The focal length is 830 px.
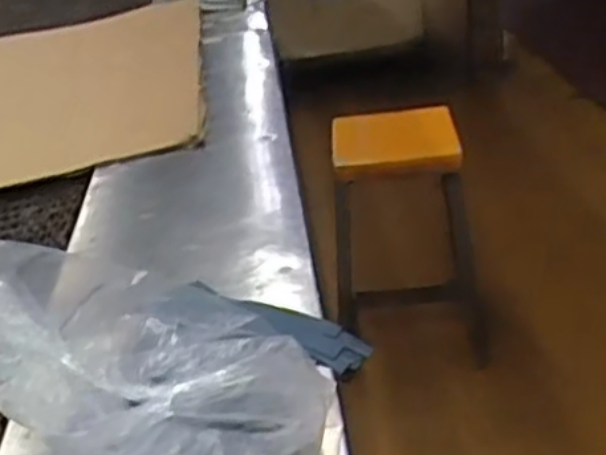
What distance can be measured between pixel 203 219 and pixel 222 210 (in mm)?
33

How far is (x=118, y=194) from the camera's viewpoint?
1017 millimetres

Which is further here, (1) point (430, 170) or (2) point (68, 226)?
(1) point (430, 170)

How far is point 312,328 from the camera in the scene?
2.354ft

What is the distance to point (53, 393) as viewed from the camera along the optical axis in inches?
18.90

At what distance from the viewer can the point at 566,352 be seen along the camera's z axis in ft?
6.49

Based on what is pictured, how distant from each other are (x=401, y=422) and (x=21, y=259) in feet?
4.26

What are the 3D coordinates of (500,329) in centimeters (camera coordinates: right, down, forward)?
(48.9, 25.3, 203.7)

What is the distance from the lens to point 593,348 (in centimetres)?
196.6

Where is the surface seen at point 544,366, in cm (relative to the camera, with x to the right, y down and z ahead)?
(58.1, 33.5, 197.4)

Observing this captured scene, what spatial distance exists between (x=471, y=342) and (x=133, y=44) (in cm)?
105.1

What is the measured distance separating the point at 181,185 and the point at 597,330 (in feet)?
4.42

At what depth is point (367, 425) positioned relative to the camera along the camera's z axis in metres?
1.70

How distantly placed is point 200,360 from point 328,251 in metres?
1.49

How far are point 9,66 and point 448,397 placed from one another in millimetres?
1140

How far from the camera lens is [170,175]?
1.05 meters

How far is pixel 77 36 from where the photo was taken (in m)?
1.51

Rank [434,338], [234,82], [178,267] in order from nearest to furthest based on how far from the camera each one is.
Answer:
[178,267]
[234,82]
[434,338]

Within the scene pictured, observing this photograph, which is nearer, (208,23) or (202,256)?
(202,256)

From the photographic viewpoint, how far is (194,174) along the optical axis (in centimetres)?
103.5

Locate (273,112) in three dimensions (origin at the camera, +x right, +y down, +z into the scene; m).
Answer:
(-0.043, -0.171, 1.241)

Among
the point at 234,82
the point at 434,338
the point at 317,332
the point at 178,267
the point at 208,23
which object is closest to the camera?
the point at 317,332

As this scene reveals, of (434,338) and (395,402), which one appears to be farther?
(434,338)
